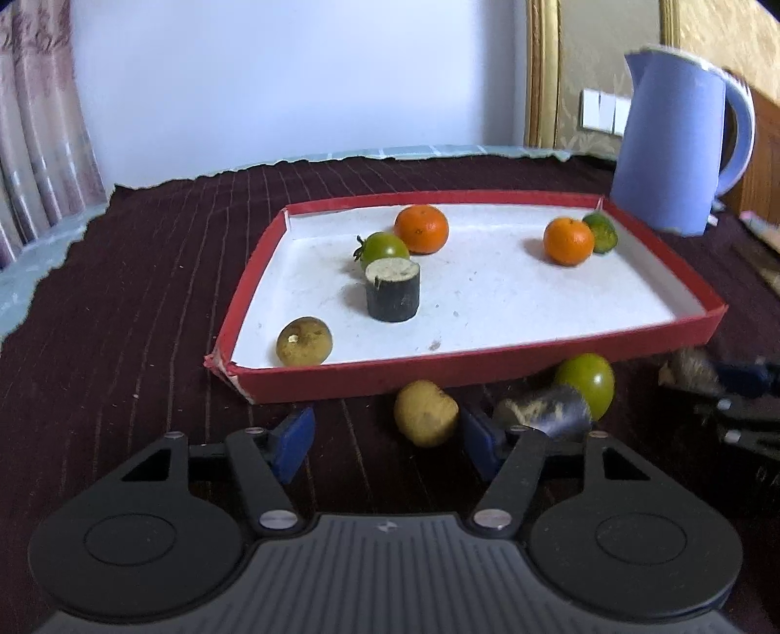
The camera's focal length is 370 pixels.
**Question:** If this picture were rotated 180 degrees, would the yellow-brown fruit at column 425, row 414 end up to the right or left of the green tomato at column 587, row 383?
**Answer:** right

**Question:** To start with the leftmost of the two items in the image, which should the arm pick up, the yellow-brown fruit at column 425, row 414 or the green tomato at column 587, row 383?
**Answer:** the yellow-brown fruit

